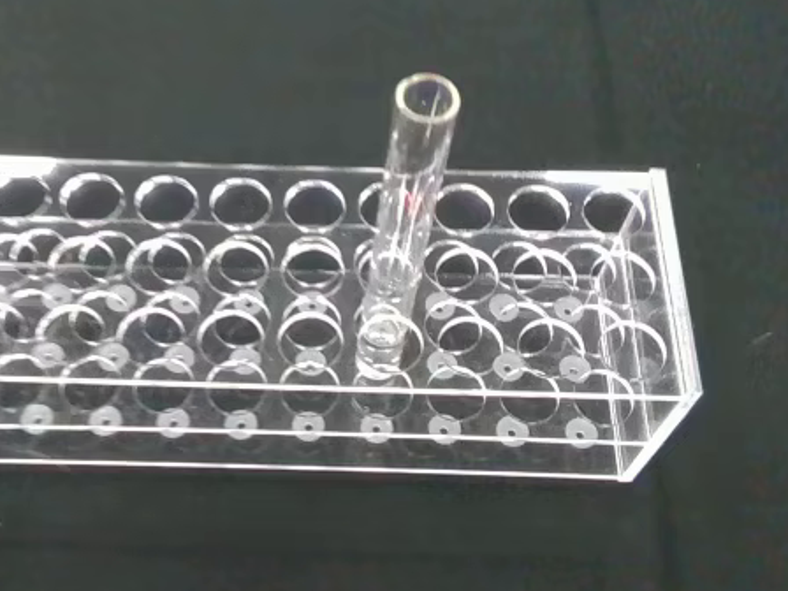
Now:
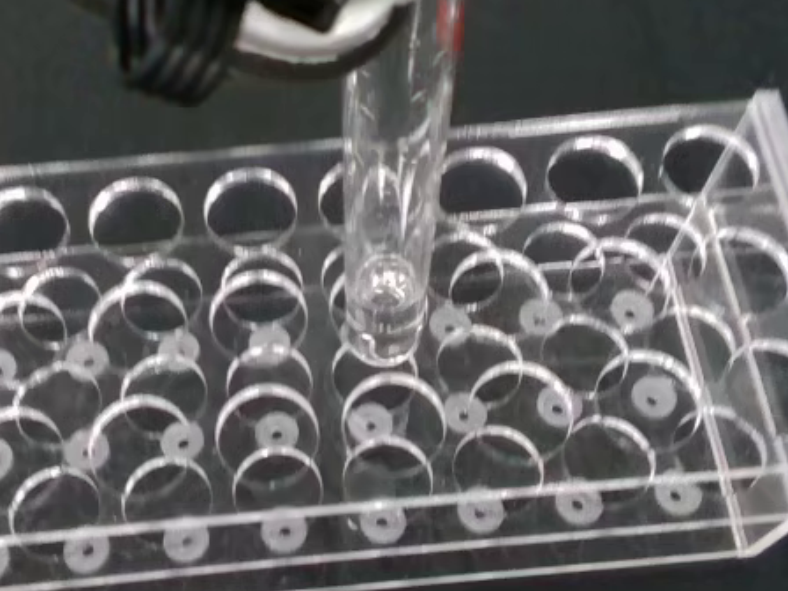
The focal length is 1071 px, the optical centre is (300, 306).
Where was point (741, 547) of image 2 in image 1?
[620, 473]
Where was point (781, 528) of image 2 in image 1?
[643, 454]
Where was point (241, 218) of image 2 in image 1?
[309, 214]
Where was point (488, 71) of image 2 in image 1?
[490, 130]
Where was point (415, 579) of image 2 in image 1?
[396, 467]
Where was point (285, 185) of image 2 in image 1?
[339, 193]
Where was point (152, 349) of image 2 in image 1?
[235, 291]
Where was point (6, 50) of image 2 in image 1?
[143, 73]
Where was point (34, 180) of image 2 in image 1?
[177, 170]
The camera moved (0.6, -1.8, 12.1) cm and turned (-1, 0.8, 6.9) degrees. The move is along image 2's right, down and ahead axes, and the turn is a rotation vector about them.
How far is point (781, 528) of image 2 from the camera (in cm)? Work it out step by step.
Match in image 1: (643, 454)
Lens distortion: small
Corrected for the turn = (643, 454) rotated by (1, -0.8, -6.9) degrees = (640, 393)
Parallax in x = 640 - 781 = -141 px
Pixels from centre = 640 - 300 = 340 px
Depth = (focal length * move right - pixels from centre * move ahead) / parallax = (1071 * 0.6 - 340 * 12.1) / (-141) = (642.6 - 4114) / (-141) = -3471.4 / (-141) = 24.6 cm
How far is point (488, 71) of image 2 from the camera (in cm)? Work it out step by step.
Match in image 1: (490, 130)
Lens distortion: small
Corrected for the turn = (490, 130) rotated by (1, -0.8, -6.9) degrees = (452, 91)
Parallax in x = 452 - 488 = -36 px
Pixels from centre = 452 - 300 = 152 px
Depth = (focal length * move right - pixels from centre * move ahead) / parallax = (1071 * 0.6 - 152 * 12.1) / (-36) = (642.6 - 1839.2) / (-36) = -1196.6 / (-36) = 33.2 cm
